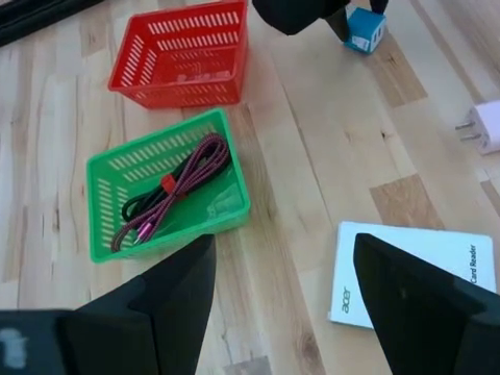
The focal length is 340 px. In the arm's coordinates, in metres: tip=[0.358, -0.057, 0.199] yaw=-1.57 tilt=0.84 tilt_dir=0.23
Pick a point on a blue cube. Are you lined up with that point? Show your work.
Blue cube: pixel (367, 22)
Where the gripper would land if lowered straight down: (328, 315)
Gap right in the picture ≈ 0.070 m
Gap up in the picture ≈ 0.286 m
Picture right, in the arm's axes = (cos(yaw), sin(yaw)) = (cos(-1.57), sin(-1.57)) = (0.001, -1.000)
Picture up, in the arm's axes = (-sin(yaw), cos(yaw)) = (1.000, 0.001)
Move = gap right * picture right + gap up * picture up = 0.070 * (0.001, -1.000) + 0.286 * (1.000, 0.001) = (0.286, -0.070) m
Target = tip + move = (0.358, -0.057) + (0.286, -0.070) = (0.644, -0.127) m
Length of the move = sqrt(0.286^2 + (-0.070)^2) = 0.294 m
Lined up (within 0.02 m)? 0.294 >= 0.02, so no
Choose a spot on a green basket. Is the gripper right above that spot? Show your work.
Green basket: pixel (126, 170)
Where the gripper would land if lowered straight down: (328, 315)
Gap right in the picture ≈ -0.198 m
Gap up in the picture ≈ 0.150 m
Picture right, in the arm's axes = (cos(yaw), sin(yaw)) = (cos(-1.57), sin(-1.57)) = (0.001, -1.000)
Picture up, in the arm's axes = (-sin(yaw), cos(yaw)) = (1.000, 0.001)
Move = gap right * picture right + gap up * picture up = -0.198 * (0.001, -1.000) + 0.150 * (1.000, 0.001) = (0.150, 0.198) m
Target = tip + move = (0.358, -0.057) + (0.150, 0.198) = (0.508, 0.141) m
Length of the move = sqrt(0.150^2 + 0.198^2) = 0.248 m
Lined up (within 0.02 m)? 0.248 >= 0.02, so no
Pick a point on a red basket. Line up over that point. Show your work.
Red basket: pixel (182, 53)
Where the gripper would land if lowered straight down: (328, 315)
Gap right in the picture ≈ -0.157 m
Gap up in the picture ≈ 0.328 m
Picture right, in the arm's axes = (cos(yaw), sin(yaw)) = (cos(-1.57), sin(-1.57)) = (0.001, -1.000)
Picture up, in the arm's axes = (-sin(yaw), cos(yaw)) = (1.000, 0.001)
Move = gap right * picture right + gap up * picture up = -0.157 * (0.001, -1.000) + 0.328 * (1.000, 0.001) = (0.328, 0.157) m
Target = tip + move = (0.358, -0.057) + (0.328, 0.157) = (0.686, 0.100) m
Length of the move = sqrt(0.328^2 + 0.157^2) = 0.364 m
Lined up before the move (within 0.02 m)? 0.364 >= 0.02, so no
